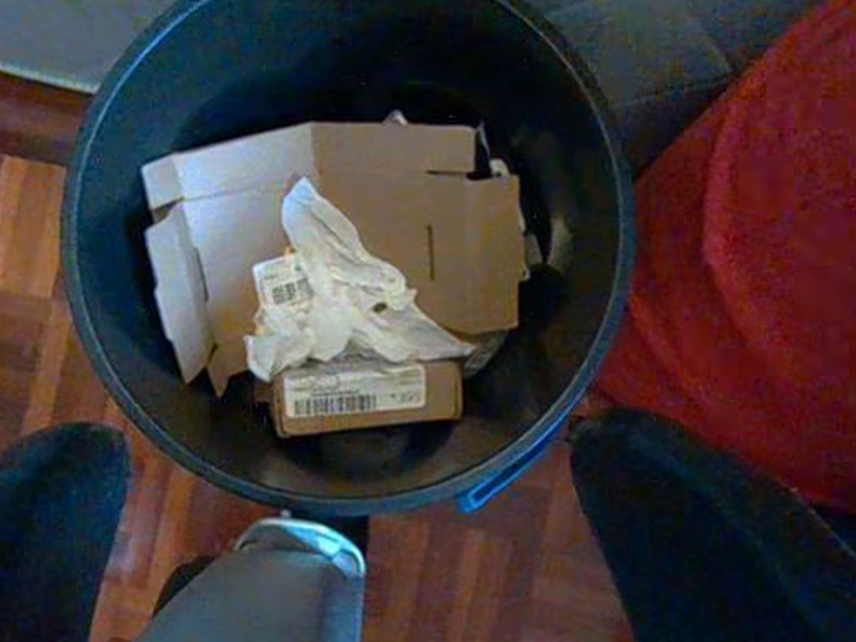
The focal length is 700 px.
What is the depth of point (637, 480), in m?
0.085
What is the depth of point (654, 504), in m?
0.082
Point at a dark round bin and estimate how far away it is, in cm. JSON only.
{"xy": [239, 62], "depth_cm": 41.0}
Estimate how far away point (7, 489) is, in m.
0.074
